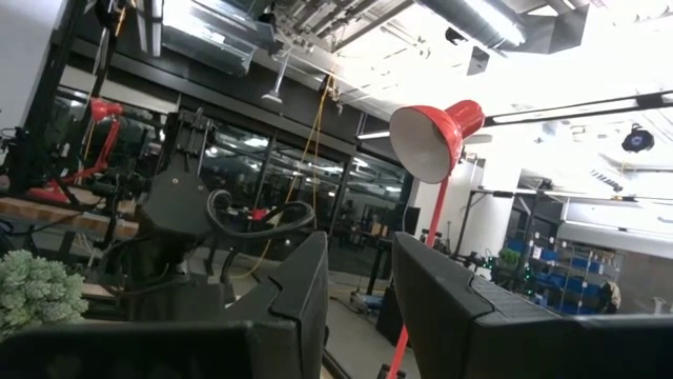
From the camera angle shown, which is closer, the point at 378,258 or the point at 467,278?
the point at 467,278

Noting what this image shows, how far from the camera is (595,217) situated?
4.687m

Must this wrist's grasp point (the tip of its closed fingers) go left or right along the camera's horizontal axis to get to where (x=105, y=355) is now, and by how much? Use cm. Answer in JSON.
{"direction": "left", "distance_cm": 3.4}

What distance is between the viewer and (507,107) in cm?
387.5

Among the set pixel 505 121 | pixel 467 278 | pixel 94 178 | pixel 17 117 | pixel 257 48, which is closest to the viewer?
pixel 467 278

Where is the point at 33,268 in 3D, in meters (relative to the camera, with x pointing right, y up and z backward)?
(-0.387, -0.105, -0.435)

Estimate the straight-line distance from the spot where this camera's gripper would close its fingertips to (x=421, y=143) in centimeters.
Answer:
44.4

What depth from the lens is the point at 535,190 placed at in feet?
15.914

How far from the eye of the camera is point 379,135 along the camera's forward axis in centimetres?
535.3

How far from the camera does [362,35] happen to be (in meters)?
3.515

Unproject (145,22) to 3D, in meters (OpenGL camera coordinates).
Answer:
(-2.036, 1.763, -3.656)

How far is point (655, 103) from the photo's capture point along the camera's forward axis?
8.854 feet

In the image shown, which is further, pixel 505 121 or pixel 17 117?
pixel 505 121

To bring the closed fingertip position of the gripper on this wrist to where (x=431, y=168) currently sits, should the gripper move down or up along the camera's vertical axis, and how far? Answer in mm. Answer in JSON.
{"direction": "up", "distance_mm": 46}

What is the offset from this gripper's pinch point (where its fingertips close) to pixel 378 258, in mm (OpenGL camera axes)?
(599, -996, -4775)

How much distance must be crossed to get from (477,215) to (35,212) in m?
4.698

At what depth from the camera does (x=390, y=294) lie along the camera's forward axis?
359.8 centimetres

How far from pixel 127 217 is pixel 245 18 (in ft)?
9.133

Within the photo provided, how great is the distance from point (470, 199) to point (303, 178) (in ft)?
7.837

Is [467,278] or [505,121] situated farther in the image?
[505,121]

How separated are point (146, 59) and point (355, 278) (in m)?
4.156

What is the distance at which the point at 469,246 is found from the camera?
4.746m

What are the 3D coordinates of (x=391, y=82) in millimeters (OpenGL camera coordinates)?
(706, 1300, -4283)

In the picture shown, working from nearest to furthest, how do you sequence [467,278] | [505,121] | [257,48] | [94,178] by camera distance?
[467,278] < [94,178] < [505,121] < [257,48]

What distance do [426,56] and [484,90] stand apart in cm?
74.0

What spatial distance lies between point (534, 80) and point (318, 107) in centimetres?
285.2

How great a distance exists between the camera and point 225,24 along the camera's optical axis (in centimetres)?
374.5
